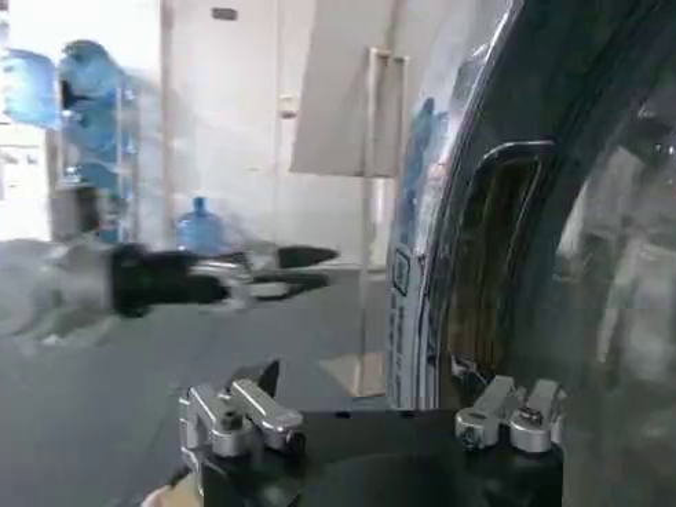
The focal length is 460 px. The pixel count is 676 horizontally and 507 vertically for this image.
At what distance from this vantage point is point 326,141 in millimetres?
1353

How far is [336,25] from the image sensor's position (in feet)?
4.098

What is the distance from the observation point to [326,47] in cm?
125.7

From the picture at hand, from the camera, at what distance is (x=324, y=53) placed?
1261 mm
